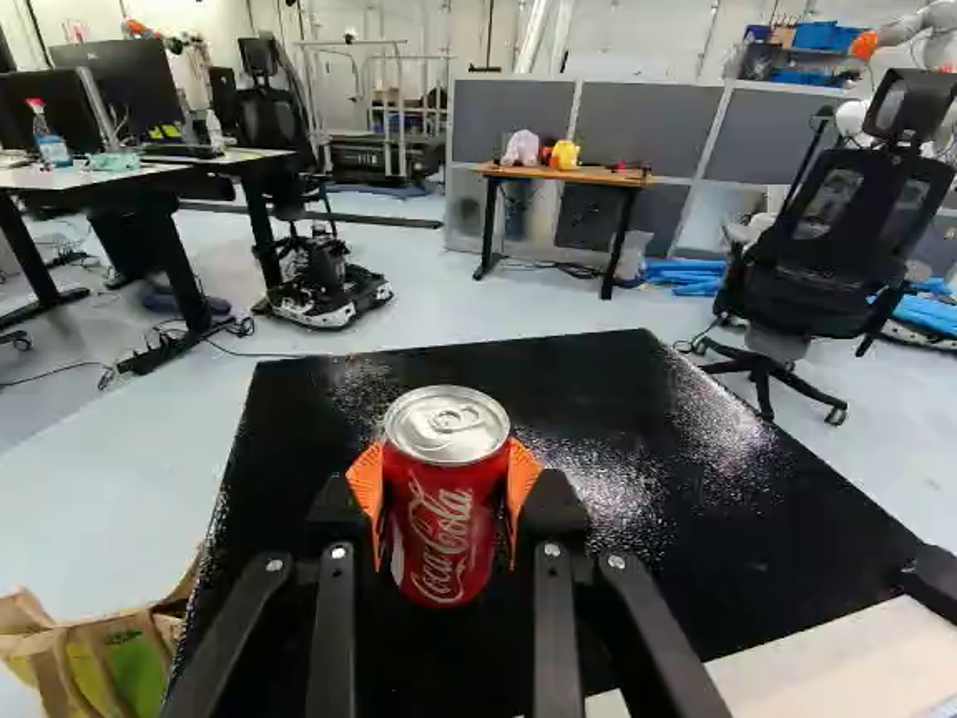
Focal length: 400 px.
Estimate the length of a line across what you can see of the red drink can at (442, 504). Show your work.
Real size ~ 11.3 cm
Edge pixels: (436, 607), (449, 386)
Apparent size = sqrt((449 - 436)**2 + (607 - 386)**2) = 221 px
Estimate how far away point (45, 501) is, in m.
1.200
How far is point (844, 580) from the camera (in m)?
0.237
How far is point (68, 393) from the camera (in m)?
1.638
